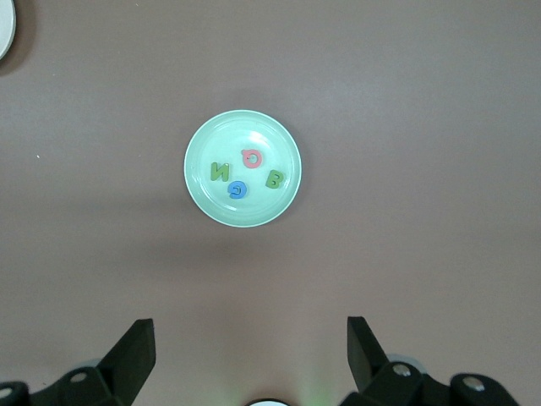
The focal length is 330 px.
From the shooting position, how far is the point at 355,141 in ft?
1.85

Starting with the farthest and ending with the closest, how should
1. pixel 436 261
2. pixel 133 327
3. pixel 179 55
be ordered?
pixel 436 261, pixel 179 55, pixel 133 327

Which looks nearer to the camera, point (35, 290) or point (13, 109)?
point (13, 109)

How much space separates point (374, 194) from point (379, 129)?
113 mm

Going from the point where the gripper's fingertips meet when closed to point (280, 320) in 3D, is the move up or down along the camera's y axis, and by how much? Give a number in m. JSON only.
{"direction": "down", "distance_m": 0.163}

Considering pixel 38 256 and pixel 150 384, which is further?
pixel 150 384

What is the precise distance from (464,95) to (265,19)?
14.04 inches

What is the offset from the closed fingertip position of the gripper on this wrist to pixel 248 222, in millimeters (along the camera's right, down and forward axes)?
(-30, -27, 410)

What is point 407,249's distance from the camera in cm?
60.0

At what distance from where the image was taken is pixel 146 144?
57.0 centimetres

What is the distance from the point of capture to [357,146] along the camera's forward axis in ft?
1.86

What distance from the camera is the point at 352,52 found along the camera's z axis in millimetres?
537

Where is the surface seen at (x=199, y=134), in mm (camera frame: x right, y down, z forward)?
(-121, -117, 546)

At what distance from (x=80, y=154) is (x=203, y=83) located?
0.25 meters

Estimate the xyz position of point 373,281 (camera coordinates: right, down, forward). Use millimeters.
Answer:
(189, 144, 612)

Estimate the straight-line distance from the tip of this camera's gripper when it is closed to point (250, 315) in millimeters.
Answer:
491

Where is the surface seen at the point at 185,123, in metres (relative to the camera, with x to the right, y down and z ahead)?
(-0.150, -0.139, 0.563)

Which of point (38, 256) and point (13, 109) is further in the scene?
point (38, 256)

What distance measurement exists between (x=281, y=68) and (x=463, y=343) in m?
0.62

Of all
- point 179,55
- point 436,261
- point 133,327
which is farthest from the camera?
point 436,261

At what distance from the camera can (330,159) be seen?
571 millimetres

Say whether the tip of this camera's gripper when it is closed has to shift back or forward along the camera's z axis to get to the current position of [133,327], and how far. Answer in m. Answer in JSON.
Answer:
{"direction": "back", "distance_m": 0.026}

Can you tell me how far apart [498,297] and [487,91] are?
379mm

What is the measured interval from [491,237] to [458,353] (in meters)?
0.24

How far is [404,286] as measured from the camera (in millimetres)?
614

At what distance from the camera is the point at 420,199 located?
0.58m

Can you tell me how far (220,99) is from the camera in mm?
555
